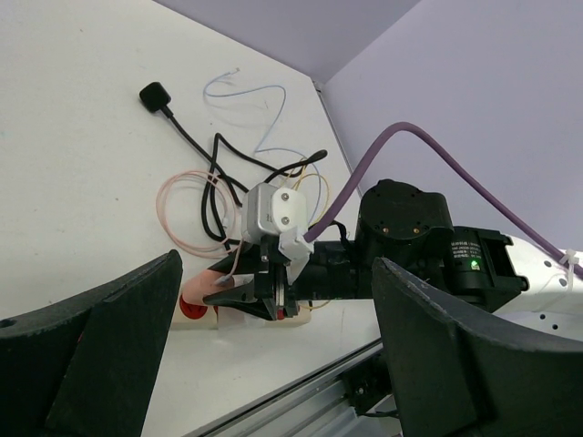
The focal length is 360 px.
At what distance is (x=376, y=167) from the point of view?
3.148 feet

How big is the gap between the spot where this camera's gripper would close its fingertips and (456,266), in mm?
217

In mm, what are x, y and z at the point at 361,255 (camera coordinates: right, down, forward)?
(60, 29, 303)

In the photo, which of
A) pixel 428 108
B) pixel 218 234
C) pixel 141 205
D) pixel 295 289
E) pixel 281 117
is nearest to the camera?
pixel 295 289

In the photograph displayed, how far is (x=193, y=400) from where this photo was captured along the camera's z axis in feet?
1.309

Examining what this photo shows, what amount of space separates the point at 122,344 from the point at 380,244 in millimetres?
206

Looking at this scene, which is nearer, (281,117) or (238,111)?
(238,111)

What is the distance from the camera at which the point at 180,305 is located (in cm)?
40.5

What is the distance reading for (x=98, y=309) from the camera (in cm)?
8.7

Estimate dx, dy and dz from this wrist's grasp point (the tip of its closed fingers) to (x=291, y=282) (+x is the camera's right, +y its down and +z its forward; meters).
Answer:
(0.007, 0.035, 0.152)

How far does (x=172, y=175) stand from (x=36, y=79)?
0.195 m

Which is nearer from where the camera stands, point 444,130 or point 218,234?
point 218,234

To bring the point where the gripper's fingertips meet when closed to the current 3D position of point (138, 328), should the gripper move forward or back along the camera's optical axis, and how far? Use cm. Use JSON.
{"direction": "back", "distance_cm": 4.1}

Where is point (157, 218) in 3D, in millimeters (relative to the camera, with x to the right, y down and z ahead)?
(-174, -4, 466)

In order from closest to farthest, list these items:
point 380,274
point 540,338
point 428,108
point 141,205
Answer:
1. point 540,338
2. point 380,274
3. point 141,205
4. point 428,108

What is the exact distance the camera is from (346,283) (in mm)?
322

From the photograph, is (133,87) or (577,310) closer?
(577,310)

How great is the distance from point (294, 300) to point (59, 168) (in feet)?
1.025

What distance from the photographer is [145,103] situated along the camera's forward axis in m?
0.525

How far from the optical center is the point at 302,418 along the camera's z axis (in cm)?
49.1

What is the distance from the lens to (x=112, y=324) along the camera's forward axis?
9.3 centimetres

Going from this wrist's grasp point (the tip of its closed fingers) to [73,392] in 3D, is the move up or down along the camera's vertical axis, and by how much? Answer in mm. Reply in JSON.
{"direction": "down", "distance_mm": 20}

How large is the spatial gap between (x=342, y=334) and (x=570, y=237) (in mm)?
483

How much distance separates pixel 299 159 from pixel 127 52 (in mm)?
375

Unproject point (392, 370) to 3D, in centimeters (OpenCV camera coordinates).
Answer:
(3.5, 5.1, 12.0)

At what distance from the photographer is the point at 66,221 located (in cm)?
38.5

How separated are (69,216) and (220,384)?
262mm
